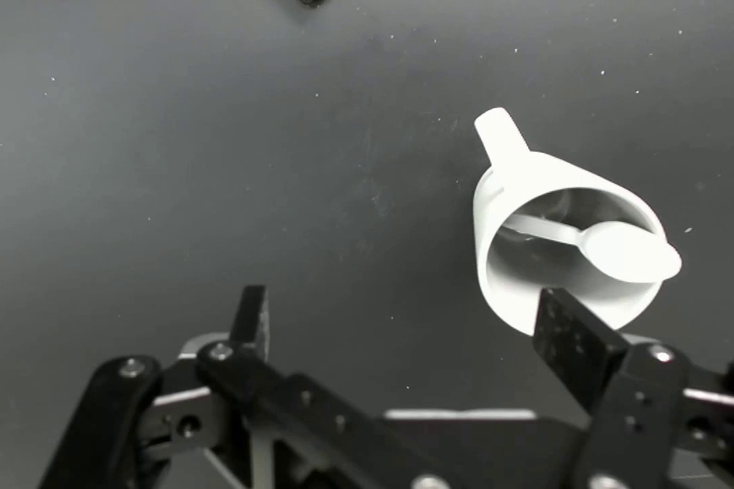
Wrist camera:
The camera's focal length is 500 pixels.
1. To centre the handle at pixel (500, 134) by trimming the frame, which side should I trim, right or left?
Left
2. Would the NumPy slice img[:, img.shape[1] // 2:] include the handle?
Yes
